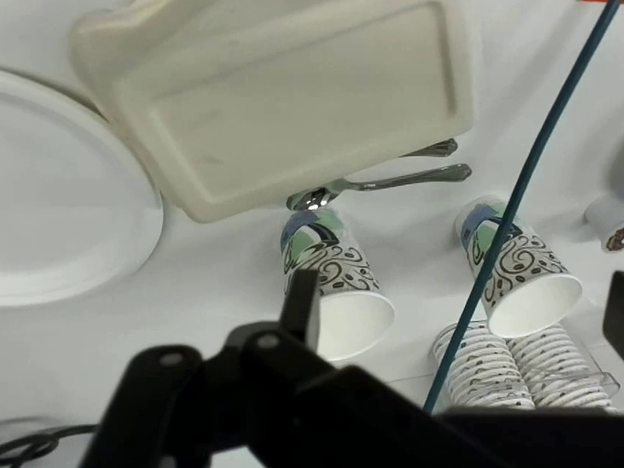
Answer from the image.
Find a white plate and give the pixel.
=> (14, 187)
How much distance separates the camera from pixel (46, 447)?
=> 641 mm.
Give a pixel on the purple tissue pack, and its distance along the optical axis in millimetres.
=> I can't answer that: there isn't a purple tissue pack in the photo.
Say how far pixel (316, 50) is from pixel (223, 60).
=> 47 mm.
